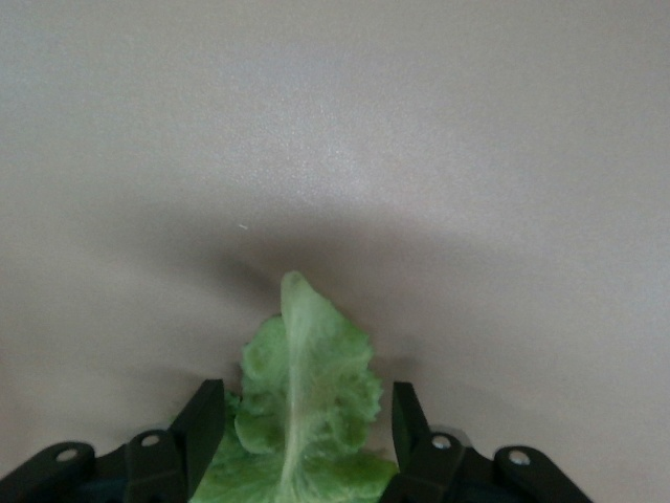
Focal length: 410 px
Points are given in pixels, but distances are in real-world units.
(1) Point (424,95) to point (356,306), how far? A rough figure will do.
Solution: 9 cm
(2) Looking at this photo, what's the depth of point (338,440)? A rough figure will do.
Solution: 16 cm
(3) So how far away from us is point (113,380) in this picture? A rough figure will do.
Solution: 18 cm
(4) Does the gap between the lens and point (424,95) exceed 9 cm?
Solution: yes
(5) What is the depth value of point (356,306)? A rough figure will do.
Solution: 17 cm
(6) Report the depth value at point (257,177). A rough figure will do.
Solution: 17 cm
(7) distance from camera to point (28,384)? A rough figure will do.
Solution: 18 cm
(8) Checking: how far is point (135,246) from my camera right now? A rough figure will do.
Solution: 17 cm
